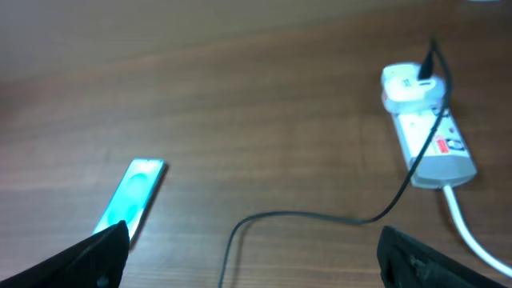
[request] How far the fingers are from the phone near (x=126, y=207)?
[reply] 36 centimetres
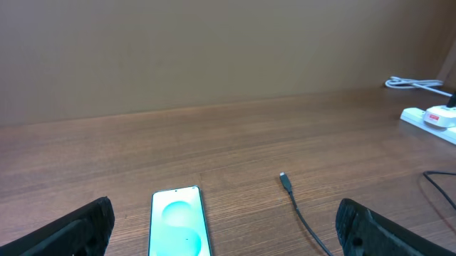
[request] How far the fingers are from the phone near (x=179, y=235)?
[reply] 21 centimetres
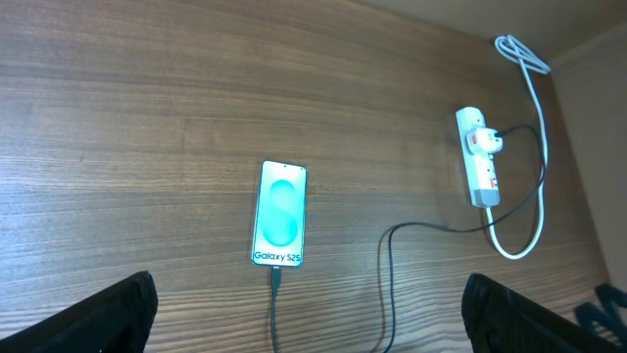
[request] How far the fingers are from the phone near (x=281, y=195)?
[reply] 36 centimetres
